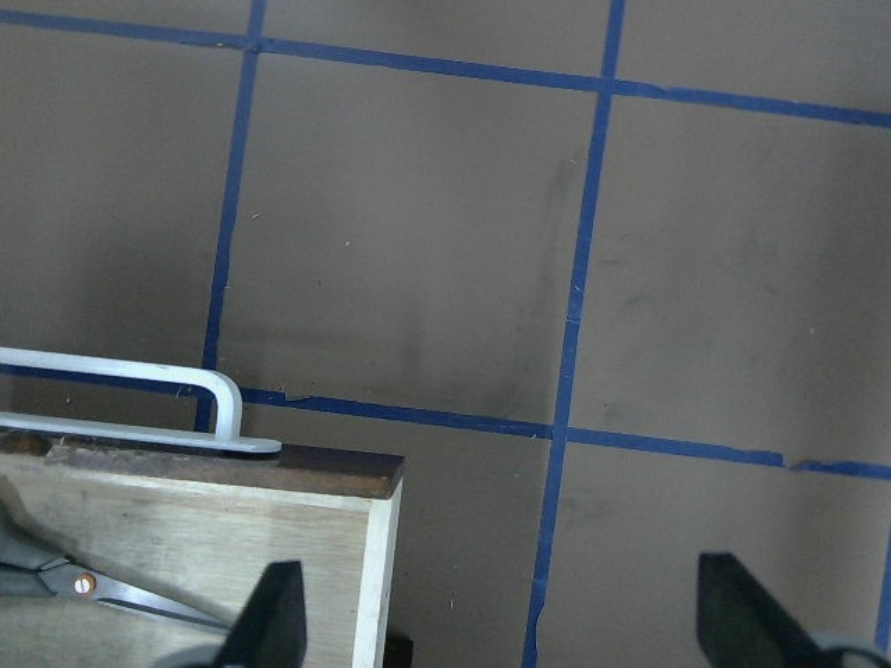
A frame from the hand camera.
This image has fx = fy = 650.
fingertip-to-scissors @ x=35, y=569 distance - 10.9in.
